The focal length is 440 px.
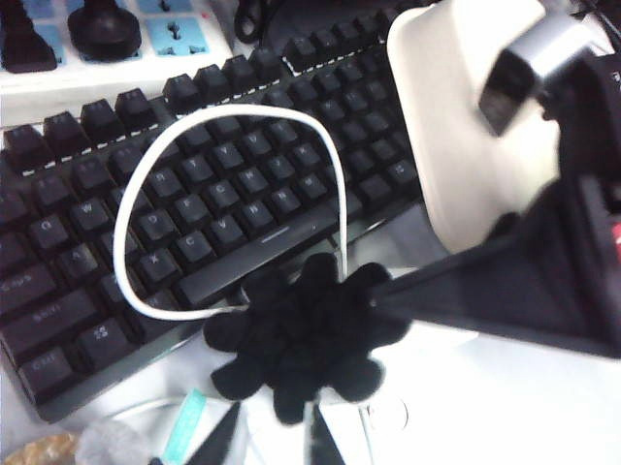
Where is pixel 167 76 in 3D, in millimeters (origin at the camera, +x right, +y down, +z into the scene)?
(-93, -97, 272)

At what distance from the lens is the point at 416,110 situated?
27.7cm

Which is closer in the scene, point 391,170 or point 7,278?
point 7,278

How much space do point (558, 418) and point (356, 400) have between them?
16.8 centimetres

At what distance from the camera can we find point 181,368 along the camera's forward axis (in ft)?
0.750

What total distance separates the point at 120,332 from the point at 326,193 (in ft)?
0.423

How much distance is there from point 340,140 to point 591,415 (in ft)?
0.773

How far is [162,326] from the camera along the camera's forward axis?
0.677 feet

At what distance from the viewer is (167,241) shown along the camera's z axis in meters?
0.220

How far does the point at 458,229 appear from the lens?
26.6 centimetres

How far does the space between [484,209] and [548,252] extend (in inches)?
3.85

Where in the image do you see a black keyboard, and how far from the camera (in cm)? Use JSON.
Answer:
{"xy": [195, 194], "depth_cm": 23.2}

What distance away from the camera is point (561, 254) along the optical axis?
0.510ft

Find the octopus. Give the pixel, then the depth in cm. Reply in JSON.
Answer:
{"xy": [307, 334], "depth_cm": 20.4}

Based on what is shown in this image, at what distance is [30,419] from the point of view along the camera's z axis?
0.662ft

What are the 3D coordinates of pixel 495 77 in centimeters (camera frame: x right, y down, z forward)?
(8.0, -7.1, 20.2)

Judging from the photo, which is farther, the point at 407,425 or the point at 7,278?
the point at 407,425

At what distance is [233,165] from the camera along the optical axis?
0.243 metres

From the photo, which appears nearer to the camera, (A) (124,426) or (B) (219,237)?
(A) (124,426)
